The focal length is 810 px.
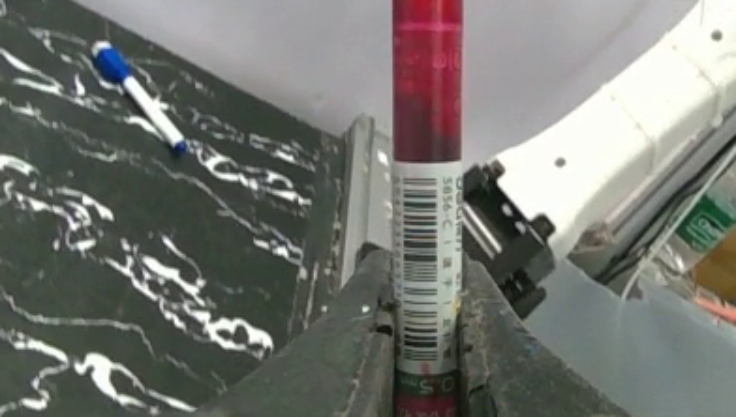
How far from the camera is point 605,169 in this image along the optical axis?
18.21 inches

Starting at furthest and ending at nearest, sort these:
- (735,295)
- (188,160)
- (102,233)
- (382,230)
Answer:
1. (735,295)
2. (382,230)
3. (188,160)
4. (102,233)

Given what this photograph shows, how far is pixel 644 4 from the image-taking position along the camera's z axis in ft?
2.33

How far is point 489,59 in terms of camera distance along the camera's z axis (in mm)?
744

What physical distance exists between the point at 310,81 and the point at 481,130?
0.17m

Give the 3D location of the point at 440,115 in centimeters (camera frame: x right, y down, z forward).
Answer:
(1.0, -1.2, 10.6)

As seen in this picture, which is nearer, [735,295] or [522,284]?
[522,284]

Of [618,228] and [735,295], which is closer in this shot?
[618,228]

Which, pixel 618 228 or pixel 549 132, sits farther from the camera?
pixel 618 228

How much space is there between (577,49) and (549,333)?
0.859ft

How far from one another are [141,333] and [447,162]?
1.279ft

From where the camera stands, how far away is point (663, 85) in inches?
18.37

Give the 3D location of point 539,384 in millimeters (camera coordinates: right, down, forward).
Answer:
(18, 18, 85)

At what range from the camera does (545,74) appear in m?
0.75

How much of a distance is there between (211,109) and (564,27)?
32.2 centimetres

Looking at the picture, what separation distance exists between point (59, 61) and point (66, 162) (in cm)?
10.9

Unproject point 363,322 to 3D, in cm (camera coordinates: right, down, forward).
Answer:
(0.0, 1.5, 10.6)

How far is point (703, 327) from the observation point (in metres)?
0.88

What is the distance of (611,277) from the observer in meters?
0.83

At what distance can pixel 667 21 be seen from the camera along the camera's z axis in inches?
28.29

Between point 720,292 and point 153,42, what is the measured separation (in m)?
2.45

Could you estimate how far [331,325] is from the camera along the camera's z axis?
0.343 ft

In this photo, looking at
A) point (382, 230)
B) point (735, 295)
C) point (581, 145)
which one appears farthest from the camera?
point (735, 295)
